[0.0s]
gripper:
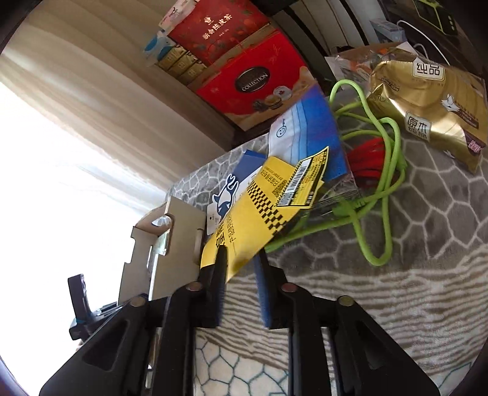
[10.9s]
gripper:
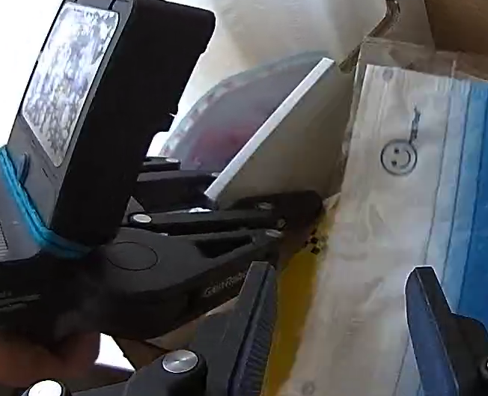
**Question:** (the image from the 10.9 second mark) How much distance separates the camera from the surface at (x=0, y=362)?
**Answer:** 0.134 m

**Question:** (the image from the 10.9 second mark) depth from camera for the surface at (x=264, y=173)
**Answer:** 0.219 m

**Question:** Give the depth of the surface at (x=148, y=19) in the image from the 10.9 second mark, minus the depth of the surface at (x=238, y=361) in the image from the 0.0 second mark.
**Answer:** -0.023 m

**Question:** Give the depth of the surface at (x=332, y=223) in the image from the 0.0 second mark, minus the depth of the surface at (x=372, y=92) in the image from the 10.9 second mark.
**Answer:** -0.085 m

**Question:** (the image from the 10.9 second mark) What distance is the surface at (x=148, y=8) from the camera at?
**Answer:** 0.113 m

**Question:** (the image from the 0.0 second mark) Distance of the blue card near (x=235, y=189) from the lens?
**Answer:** 0.236 m

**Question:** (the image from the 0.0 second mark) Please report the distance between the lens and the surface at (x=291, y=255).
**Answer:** 0.159 m

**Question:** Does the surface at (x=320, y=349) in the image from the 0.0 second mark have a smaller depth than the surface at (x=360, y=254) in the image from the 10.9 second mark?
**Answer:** yes

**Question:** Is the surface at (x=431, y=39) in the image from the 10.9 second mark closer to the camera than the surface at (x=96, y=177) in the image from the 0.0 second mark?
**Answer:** yes

